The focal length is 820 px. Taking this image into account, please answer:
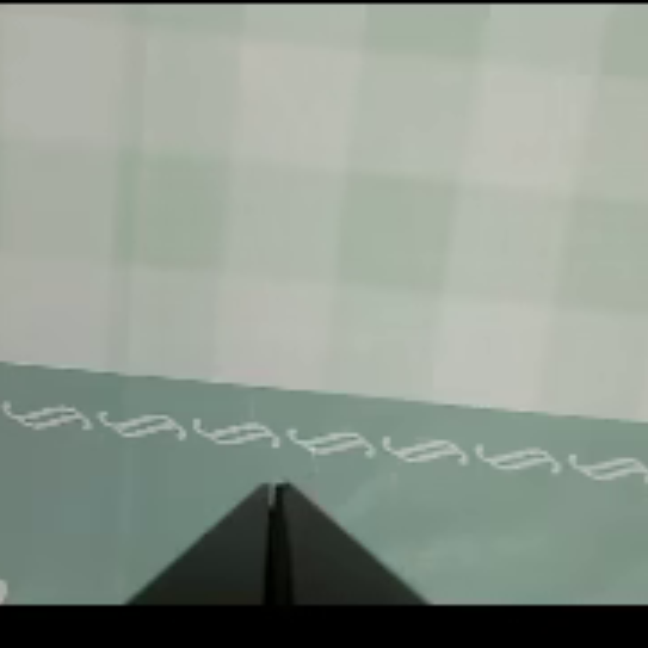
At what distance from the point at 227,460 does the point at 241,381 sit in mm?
33

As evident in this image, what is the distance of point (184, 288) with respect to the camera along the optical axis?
30.3 cm

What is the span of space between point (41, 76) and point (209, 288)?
0.094 m

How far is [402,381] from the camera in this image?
1.038 feet

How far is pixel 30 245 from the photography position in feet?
0.967

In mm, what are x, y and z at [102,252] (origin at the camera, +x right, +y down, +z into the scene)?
(-82, -26, 298)

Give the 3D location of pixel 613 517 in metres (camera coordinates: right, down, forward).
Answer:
(0.115, 0.077, 0.334)

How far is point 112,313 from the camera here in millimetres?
303

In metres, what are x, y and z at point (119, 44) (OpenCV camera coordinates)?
(-0.070, -0.096, 0.282)

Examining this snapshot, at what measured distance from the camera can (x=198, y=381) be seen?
31.1cm

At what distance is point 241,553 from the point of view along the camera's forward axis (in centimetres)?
14.9

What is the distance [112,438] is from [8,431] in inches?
1.58

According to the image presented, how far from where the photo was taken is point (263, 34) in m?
0.285

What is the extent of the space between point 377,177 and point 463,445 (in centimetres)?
11.0

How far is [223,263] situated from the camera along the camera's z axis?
0.302 meters

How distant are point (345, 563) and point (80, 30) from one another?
0.215 metres

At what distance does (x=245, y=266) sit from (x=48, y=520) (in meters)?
0.128

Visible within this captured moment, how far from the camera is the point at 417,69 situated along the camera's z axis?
0.292m
